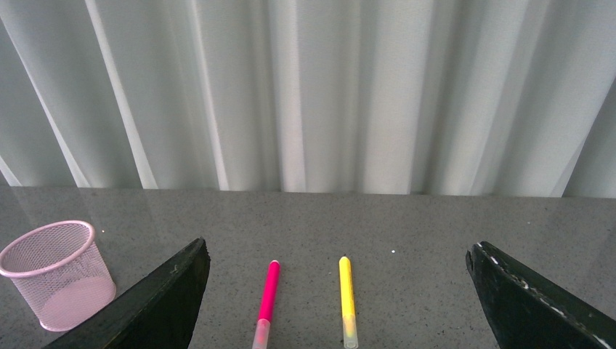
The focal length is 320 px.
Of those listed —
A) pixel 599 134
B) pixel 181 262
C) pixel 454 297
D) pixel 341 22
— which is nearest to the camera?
pixel 181 262

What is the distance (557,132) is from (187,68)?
0.679 meters

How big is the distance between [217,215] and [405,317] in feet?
1.208

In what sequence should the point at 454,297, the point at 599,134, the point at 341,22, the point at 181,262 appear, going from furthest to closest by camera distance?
the point at 599,134 → the point at 341,22 → the point at 454,297 → the point at 181,262

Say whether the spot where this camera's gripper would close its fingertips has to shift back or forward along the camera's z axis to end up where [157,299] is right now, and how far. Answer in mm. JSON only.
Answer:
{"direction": "back", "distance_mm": 29}

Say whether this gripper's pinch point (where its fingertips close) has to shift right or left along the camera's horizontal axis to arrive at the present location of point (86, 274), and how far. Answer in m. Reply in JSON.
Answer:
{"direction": "left", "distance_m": 0.273}

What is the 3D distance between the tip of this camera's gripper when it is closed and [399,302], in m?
0.350

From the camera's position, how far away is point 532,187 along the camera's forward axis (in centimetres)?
62.6

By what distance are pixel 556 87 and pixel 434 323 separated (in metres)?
0.457

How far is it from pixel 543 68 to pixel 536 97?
50 millimetres

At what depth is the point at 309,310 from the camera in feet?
1.307

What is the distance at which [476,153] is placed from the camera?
580 millimetres

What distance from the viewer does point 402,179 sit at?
624 mm

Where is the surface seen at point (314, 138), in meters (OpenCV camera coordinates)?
(0.009, -0.081, 0.590)

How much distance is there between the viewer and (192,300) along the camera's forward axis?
0.288 ft

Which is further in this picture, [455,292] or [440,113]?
[440,113]

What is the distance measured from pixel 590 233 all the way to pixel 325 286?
0.458 metres

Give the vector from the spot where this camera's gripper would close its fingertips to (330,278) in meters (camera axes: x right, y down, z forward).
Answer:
(0.022, 0.113, 0.344)

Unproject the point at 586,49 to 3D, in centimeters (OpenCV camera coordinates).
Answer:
(43.3, -20.6, 48.8)

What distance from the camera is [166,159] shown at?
25.65 inches

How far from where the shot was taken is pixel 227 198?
0.640 m

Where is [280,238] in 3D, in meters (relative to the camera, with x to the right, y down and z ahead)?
(-0.049, 0.093, 0.525)

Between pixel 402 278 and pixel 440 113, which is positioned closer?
pixel 402 278

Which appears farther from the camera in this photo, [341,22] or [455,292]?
[341,22]

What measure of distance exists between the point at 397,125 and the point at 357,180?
0.154 metres

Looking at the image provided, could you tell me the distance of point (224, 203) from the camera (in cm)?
62.6

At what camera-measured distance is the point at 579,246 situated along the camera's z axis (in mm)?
493
